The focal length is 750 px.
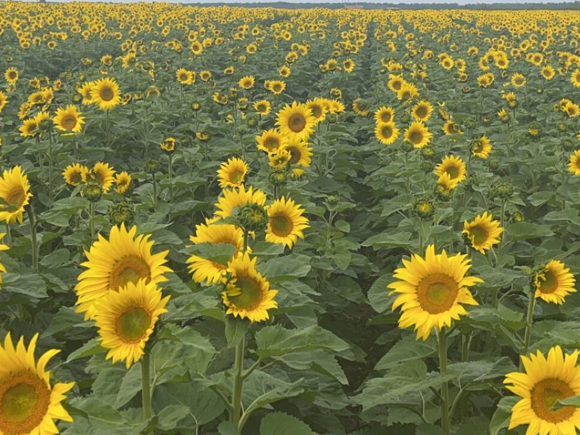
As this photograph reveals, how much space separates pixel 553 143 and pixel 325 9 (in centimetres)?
3977

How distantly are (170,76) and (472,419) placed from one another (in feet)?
33.6

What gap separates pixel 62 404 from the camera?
2.10 metres

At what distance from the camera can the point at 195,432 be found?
8.61 ft

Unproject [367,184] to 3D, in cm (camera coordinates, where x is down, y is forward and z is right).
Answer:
(-38, 868, 90)

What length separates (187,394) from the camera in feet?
8.76

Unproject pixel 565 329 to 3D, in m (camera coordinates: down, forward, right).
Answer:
(0.50, 3.32, 1.22)

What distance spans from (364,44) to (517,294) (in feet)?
56.9

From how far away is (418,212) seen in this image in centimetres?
473

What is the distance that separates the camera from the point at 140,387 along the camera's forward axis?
8.02ft

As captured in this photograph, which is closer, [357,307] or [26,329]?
[26,329]

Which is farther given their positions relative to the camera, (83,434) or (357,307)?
(357,307)

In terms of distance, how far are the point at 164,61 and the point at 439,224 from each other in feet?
39.7

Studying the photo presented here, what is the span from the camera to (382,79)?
13.7 m

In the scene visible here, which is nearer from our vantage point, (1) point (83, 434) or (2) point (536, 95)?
(1) point (83, 434)

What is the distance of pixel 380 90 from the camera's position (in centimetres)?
1252

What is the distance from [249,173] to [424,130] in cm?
184

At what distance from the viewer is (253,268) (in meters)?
2.63

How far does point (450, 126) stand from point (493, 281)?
13.8 feet

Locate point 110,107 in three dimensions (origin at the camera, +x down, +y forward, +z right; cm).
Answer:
(-134, 916, -218)

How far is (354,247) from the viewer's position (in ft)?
16.8

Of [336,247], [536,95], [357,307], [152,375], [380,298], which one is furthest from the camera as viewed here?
[536,95]

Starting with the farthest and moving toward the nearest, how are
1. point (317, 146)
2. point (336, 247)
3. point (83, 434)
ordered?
point (317, 146), point (336, 247), point (83, 434)
